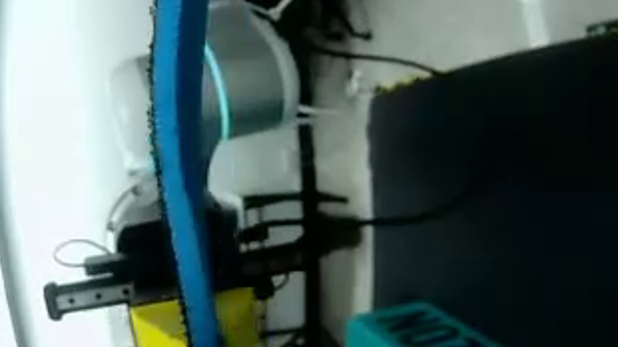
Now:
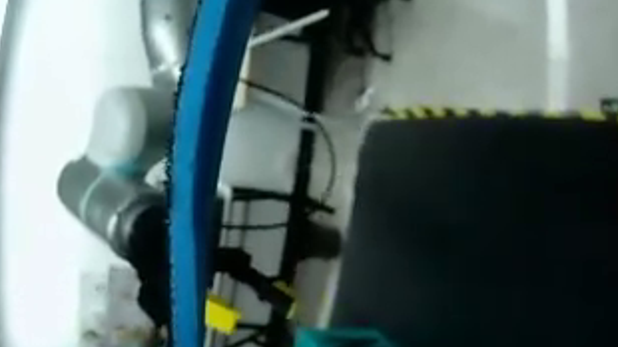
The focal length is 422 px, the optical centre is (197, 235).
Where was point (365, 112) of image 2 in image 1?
[358, 95]
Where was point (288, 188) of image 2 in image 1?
[296, 186]
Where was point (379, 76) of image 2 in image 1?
[364, 56]
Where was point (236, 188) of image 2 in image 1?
[246, 197]
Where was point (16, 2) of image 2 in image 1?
out of view
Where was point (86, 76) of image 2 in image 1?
[75, 116]
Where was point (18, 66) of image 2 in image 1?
[6, 118]
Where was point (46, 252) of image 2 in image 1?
hidden
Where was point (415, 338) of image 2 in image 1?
[466, 299]
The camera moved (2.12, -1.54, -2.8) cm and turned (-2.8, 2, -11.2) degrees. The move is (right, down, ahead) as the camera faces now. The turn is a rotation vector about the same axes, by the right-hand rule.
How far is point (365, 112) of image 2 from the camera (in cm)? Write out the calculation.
Match in image 1: (358, 95)
Lens distortion: too large to triangulate
Estimated depth ≈ 228.5 cm
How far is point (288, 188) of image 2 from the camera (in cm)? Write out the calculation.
Match in image 1: (296, 186)
Lens distortion: small
With the camera's turn undone = (296, 186) rotated by (2.8, -2, 11.2) degrees = (291, 184)
Disparity in y = 184 - 188 = -4 px, too small to triangulate
Estimated depth ≈ 317.1 cm
